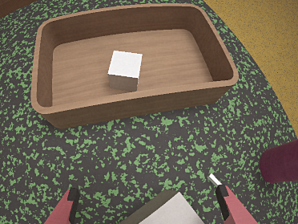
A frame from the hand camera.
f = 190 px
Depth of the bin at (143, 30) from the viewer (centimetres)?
26.5 cm
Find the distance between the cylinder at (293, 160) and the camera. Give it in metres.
0.157 m
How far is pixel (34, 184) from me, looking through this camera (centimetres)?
17.4 cm
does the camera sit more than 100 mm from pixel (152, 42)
yep
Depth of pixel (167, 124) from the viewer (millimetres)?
221 mm
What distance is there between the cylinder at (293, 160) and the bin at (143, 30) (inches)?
10.4 in
